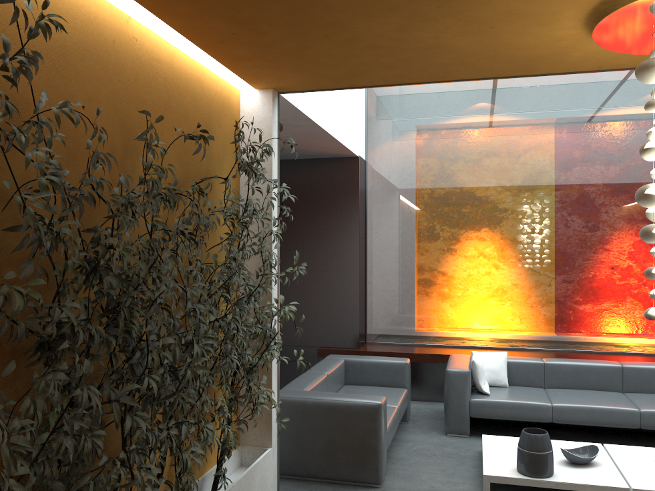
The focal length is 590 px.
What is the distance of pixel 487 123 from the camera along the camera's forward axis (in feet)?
24.5

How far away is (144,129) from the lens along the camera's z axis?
3090 mm

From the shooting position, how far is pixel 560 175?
23.8ft

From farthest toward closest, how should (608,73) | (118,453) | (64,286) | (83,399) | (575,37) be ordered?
(608,73), (575,37), (118,453), (64,286), (83,399)

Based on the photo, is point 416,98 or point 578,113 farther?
point 416,98

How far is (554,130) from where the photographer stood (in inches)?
286

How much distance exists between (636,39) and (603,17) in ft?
0.86

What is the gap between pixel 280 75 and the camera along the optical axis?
3.96 m

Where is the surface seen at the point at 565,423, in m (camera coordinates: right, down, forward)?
(2.23, 1.67, 5.56)

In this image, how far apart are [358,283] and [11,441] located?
592cm

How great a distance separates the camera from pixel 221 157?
4021 mm

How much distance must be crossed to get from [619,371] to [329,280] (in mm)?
3375

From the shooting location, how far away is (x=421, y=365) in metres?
7.17

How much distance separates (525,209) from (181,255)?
5.38 m

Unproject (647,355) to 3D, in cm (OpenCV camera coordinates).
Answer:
(374, 129, 693)

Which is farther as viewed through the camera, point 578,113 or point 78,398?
point 578,113

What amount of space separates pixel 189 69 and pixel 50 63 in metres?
1.25

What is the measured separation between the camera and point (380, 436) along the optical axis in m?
4.54

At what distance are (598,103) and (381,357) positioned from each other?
13.3 feet

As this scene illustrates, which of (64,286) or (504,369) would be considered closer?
(64,286)

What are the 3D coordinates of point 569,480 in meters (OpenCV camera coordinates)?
(1.76, 1.72, 4.32)

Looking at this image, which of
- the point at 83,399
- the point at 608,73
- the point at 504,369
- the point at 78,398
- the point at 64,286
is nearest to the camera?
the point at 83,399

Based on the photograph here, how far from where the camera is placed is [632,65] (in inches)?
148
